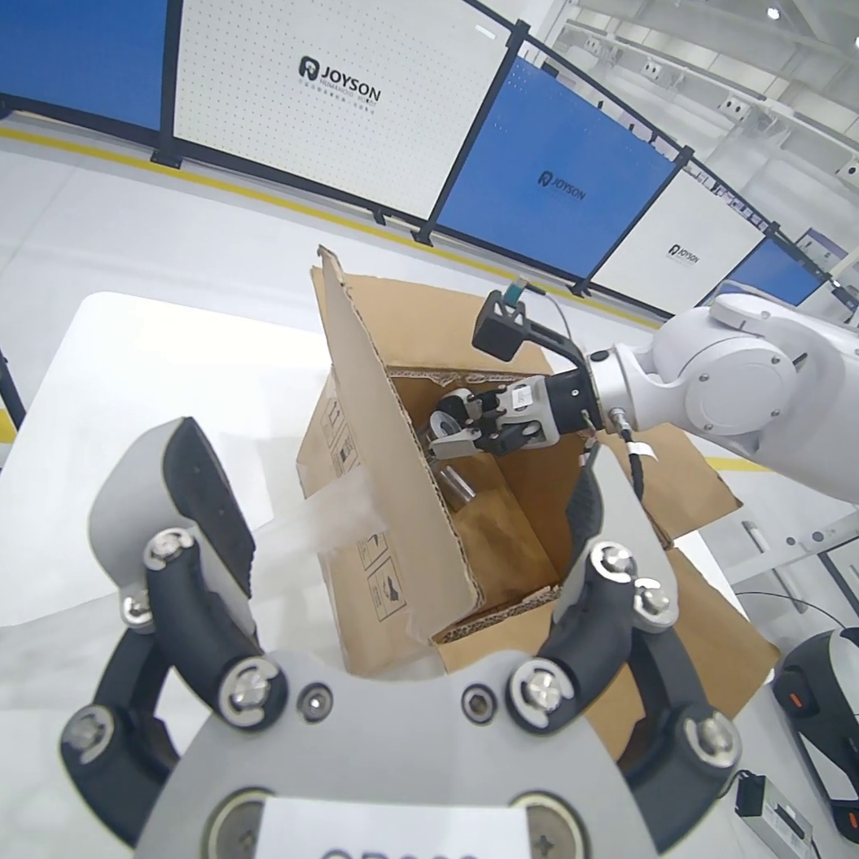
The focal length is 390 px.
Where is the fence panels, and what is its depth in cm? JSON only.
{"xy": [324, 88], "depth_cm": 178.0}
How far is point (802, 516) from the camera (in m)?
2.343
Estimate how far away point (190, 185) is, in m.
1.823
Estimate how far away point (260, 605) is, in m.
0.352
